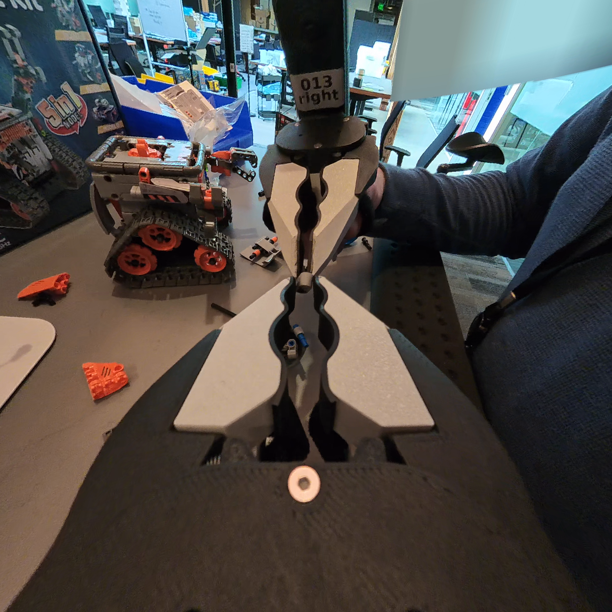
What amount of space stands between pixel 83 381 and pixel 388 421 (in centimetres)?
25.1

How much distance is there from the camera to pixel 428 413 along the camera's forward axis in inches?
2.59

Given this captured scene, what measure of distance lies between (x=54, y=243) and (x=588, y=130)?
23.30 inches

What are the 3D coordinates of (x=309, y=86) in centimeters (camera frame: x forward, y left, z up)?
(19.4, -0.3, 16.6)

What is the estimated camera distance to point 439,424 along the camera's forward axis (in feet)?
0.208

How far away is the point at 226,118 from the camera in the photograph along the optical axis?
0.427 m

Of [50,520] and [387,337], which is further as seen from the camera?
[50,520]

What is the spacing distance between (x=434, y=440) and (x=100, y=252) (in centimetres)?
39.5

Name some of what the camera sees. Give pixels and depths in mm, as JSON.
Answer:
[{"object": "small grey connector", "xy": [304, 282], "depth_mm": 142}, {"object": "bench", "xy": [165, 331], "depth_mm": 251}, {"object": "tracked model", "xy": [165, 215], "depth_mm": 252}]

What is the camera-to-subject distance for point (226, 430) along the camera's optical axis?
6.2 cm

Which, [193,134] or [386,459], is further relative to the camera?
[193,134]

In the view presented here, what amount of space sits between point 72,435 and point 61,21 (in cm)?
43.6

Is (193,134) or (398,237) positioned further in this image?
(193,134)

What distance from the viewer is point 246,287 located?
30.6cm

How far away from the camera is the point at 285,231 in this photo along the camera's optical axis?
6.42 inches

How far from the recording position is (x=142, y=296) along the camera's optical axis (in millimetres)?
277

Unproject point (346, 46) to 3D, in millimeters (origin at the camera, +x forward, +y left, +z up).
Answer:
(169, -26, 171)

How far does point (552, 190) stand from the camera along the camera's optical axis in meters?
0.284
